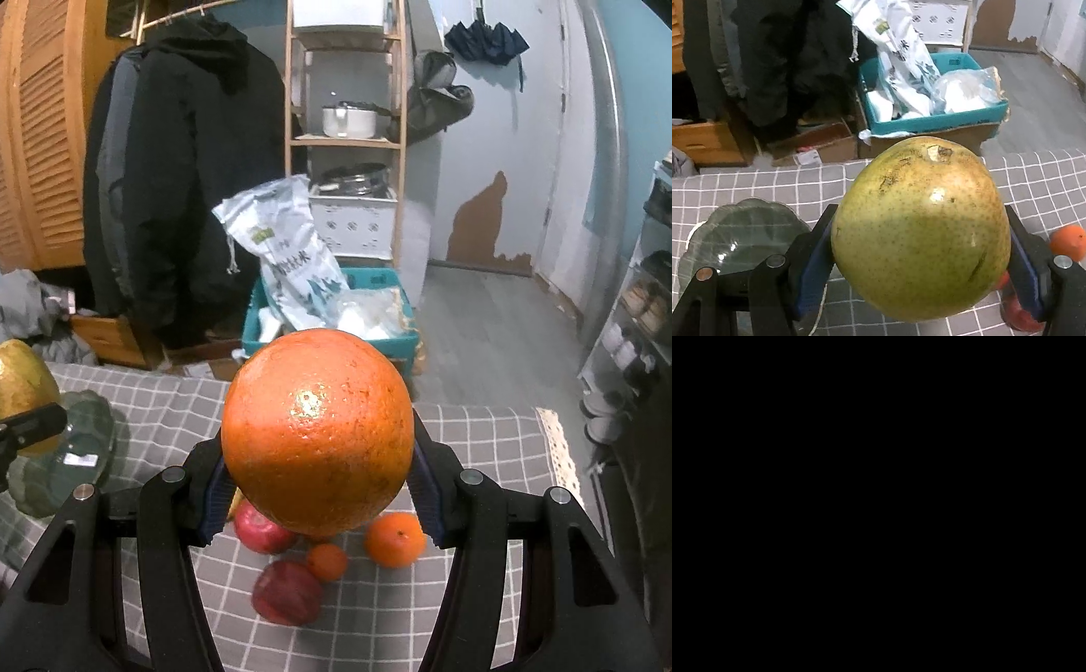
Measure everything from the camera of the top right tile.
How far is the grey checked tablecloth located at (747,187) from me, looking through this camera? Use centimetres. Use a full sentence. The estimated depth of the grey checked tablecloth located at (747,187) from the camera is 42.3 centimetres.
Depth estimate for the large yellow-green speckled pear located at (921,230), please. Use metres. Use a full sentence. Relative to the camera, the large yellow-green speckled pear located at (921,230) sits at a depth of 0.070 metres.
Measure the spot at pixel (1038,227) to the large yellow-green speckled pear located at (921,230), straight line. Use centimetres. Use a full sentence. A straight line from the spot at pixel (1038,227) to the large yellow-green speckled pear located at (921,230) would be 41.3 centimetres long.
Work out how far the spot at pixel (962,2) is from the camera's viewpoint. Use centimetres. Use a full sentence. From the viewpoint of this photo, the spot at pixel (962,2) is 65.1 centimetres away.
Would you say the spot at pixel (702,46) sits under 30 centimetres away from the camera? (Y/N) N
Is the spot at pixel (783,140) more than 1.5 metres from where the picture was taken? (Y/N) N
